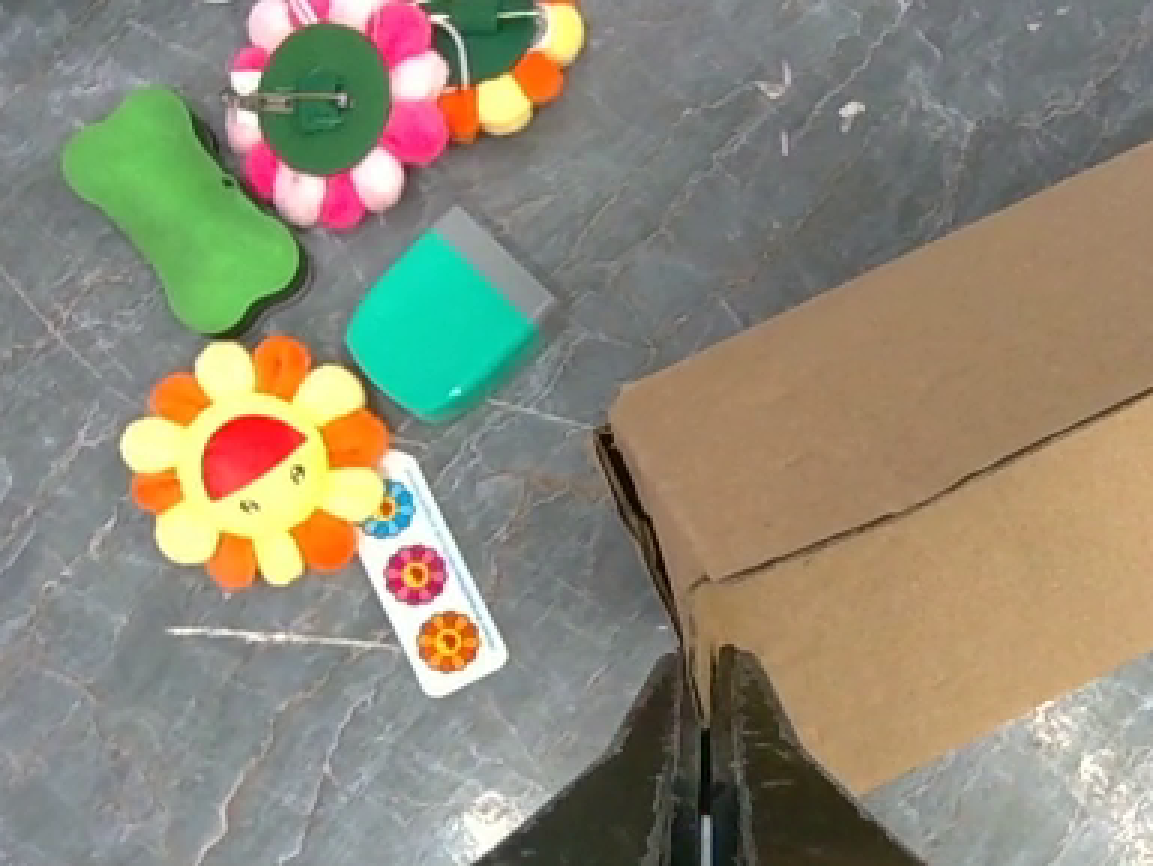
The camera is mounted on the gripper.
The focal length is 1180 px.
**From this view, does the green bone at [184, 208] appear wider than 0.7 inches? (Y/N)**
Y

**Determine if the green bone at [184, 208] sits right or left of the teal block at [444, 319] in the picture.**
left

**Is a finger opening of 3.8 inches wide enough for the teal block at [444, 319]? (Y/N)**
Y

